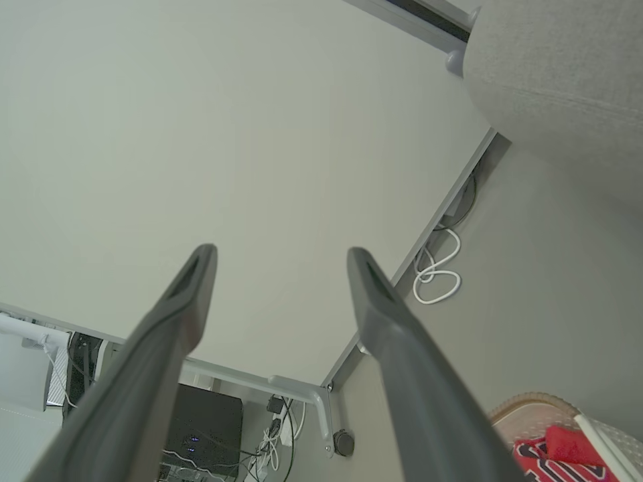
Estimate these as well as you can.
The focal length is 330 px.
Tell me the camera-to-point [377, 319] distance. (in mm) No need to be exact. 82 millimeters.
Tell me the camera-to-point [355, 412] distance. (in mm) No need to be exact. 984 millimeters.
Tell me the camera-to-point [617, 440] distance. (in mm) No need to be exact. 325 millimeters.
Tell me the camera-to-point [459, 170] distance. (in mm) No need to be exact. 774 millimeters.
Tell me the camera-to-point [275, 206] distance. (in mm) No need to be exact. 756 millimeters.
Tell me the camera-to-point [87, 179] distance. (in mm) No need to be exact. 665 millimeters.
